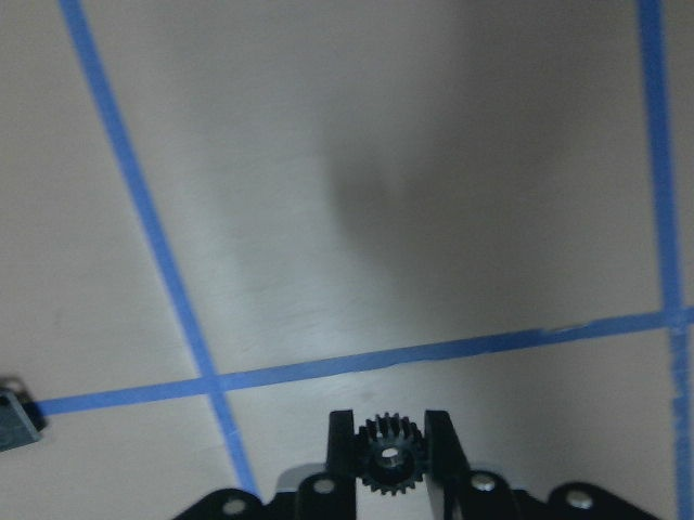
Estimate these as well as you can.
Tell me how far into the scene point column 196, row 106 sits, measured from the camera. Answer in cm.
22.8

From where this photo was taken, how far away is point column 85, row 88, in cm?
22.8

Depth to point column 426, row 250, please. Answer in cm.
24.2

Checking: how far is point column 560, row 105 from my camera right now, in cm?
21.9

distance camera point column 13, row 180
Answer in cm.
24.3

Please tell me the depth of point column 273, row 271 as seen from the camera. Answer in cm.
25.0

